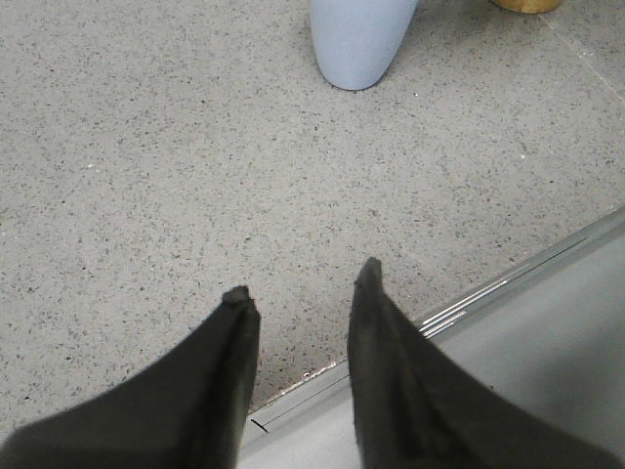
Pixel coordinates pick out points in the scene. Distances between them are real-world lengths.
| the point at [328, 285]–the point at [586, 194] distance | 20 cm |
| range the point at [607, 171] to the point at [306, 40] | 26 cm |
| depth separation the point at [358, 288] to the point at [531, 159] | 23 cm |
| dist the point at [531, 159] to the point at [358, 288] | 28 cm |
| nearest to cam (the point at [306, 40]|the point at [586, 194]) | the point at [586, 194] |
